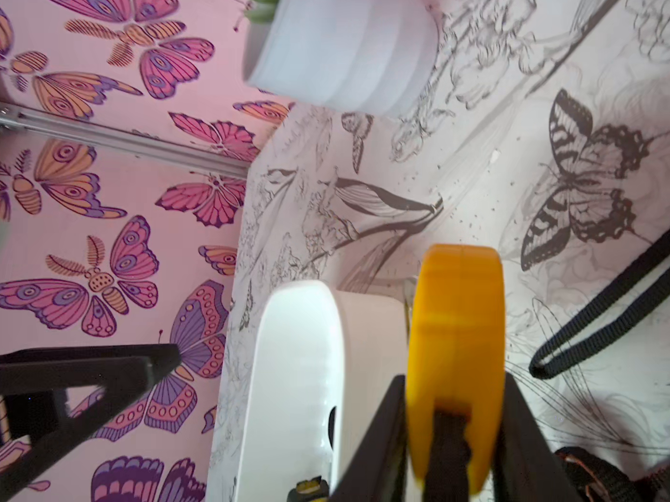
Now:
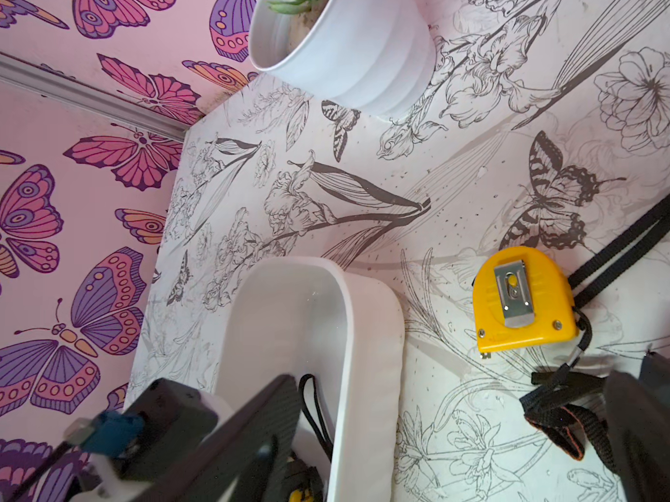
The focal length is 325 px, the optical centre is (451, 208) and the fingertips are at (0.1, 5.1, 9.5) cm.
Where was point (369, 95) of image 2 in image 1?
[362, 92]
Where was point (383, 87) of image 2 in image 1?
[376, 81]
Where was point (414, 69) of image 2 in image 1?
[410, 54]
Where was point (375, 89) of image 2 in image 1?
[367, 84]
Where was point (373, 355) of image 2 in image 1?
[374, 379]
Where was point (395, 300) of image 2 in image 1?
[405, 319]
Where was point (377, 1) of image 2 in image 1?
out of view
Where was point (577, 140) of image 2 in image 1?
[610, 90]
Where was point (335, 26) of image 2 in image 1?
[300, 19]
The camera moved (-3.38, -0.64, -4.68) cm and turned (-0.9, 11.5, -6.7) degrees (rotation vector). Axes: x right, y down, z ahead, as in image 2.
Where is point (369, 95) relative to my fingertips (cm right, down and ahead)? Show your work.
In image 1: (362, 92)
Lens distortion: small
With the camera's turn undone = (362, 92) rotated by (0.9, -11.5, 6.7) degrees = (302, 63)
Parallax in x = 302 - 369 = -67 px
Pixels from centre = 302 - 451 = -149 px
Depth = (focal length * move right - pixels from centre * move ahead) / parallax = (325 * (-3.38) - (-149) * (-4.68)) / (-67) = (-1098.5 - 697.32) / (-67) = -1795.82 / (-67) = 26.8 cm
Right of the camera ≈ -6.8 cm
Down from the camera ≈ -8.8 cm
From the fingertips = (right, down, depth) - fingertips = (-6.8, -8.8, 26.8) - (0.1, 5.1, 9.5) = (-6.9, -13.9, 17.3) cm
Would closing now pinch that exact spot? no
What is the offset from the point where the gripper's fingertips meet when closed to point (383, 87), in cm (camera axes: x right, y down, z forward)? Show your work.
In image 1: (376, 81)
Lens distortion: small
With the camera's turn undone = (376, 81) rotated by (0.9, -11.5, 6.7) degrees = (320, 54)
Parallax in x = 320 - 383 = -63 px
Pixels from centre = 320 - 451 = -131 px
Depth = (focal length * move right - pixels from centre * move ahead) / parallax = (325 * (-3.38) - (-131) * (-4.68)) / (-63) = (-1098.5 - 613.08) / (-63) = -1711.58 / (-63) = 27.2 cm
Right of the camera ≈ -5.6 cm
Down from the camera ≈ -9.4 cm
From the fingertips = (right, down, depth) - fingertips = (-5.6, -9.4, 27.2) - (0.1, 5.1, 9.5) = (-5.7, -14.5, 17.7) cm
Would closing now pinch that exact spot? no
